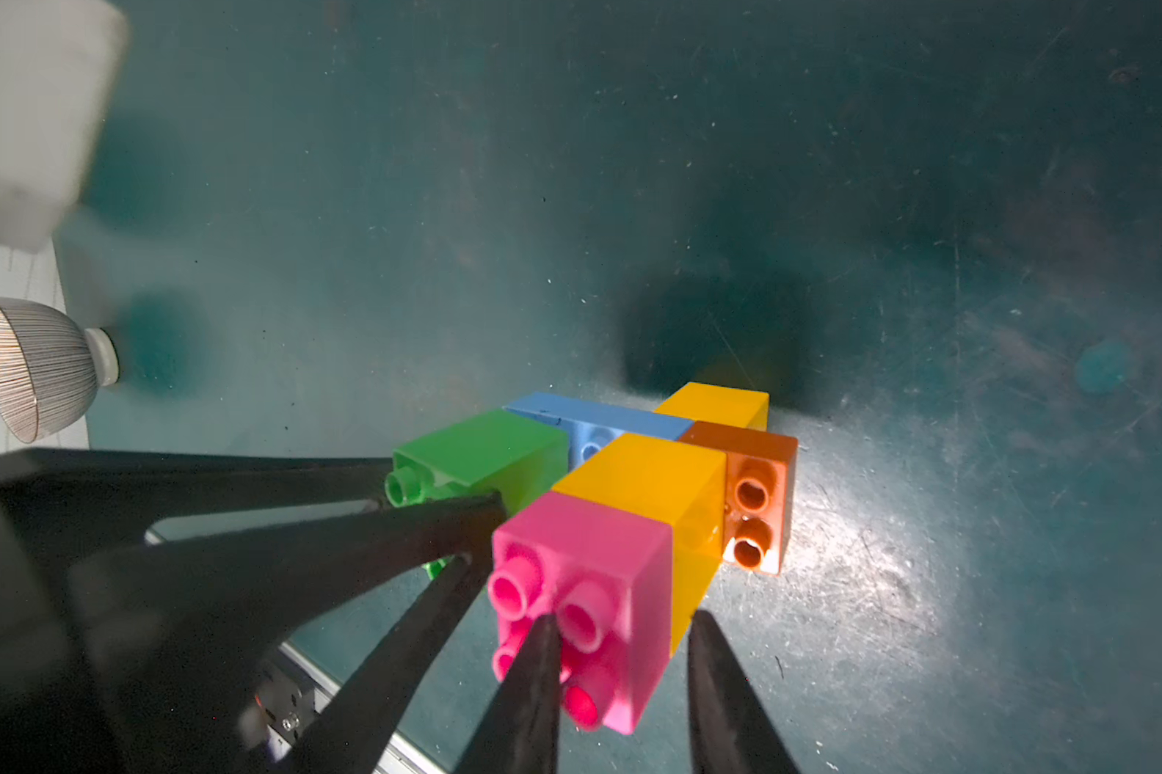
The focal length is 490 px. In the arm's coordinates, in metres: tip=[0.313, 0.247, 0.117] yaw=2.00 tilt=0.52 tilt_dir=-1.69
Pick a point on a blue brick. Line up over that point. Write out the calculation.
Blue brick: at (594, 424)
Where the gripper would land: (611, 646)
Gap right in the picture ≈ -0.030 m
Gap up in the picture ≈ 0.023 m
Picture right, in the arm's axes = (cos(yaw), sin(yaw)) = (cos(2.00), sin(2.00)) = (-0.416, 0.909)
Picture up, in the arm's axes = (-sin(yaw), cos(yaw)) = (-0.909, -0.416)
Move = gap right × picture right + gap up × picture up = -0.030 × (-0.416, 0.909) + 0.023 × (-0.909, -0.416) = (-0.008, -0.037) m
New position = tip + move = (0.313, 0.247) + (-0.008, -0.037) = (0.305, 0.210) m
Length of the move = √((-0.008)² + (-0.037)²) = 0.038 m
Lined up before moving (within 0.02 m)? 0.038 ≥ 0.02, so no
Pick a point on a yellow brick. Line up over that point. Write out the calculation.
Yellow brick: at (657, 479)
Where the gripper would land: (611, 646)
Gap right in the picture ≈ -0.001 m
Gap up in the picture ≈ 0.021 m
Picture right, in the arm's axes = (cos(yaw), sin(yaw)) = (cos(2.00), sin(2.00)) = (-0.416, 0.909)
Picture up, in the arm's axes = (-sin(yaw), cos(yaw)) = (-0.909, -0.416)
Move = gap right × picture right + gap up × picture up = -0.001 × (-0.416, 0.909) + 0.021 × (-0.909, -0.416) = (-0.019, -0.010) m
New position = tip + move = (0.313, 0.247) + (-0.019, -0.010) = (0.294, 0.237) m
Length of the move = √((-0.019)² + (-0.010)²) = 0.021 m
Lined up before moving (within 0.02 m)? 0.021 ≥ 0.02, so no
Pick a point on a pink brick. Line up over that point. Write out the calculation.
Pink brick: at (583, 559)
Where the gripper would land: (611, 646)
Gap right in the picture ≈ -0.002 m
Gap up in the picture ≈ 0.020 m
Picture right, in the arm's axes = (cos(yaw), sin(yaw)) = (cos(2.00), sin(2.00)) = (-0.416, 0.909)
Picture up, in the arm's axes = (-sin(yaw), cos(yaw)) = (-0.909, -0.416)
Move = gap right × picture right + gap up × picture up = -0.002 × (-0.416, 0.909) + 0.020 × (-0.909, -0.416) = (-0.017, -0.010) m
New position = tip + move = (0.313, 0.247) + (-0.017, -0.010) = (0.296, 0.237) m
Length of the move = √((-0.017)² + (-0.010)²) = 0.01972 m
Lined up before moving (within 0.02 m)? 0.01972 < 0.02, so yes
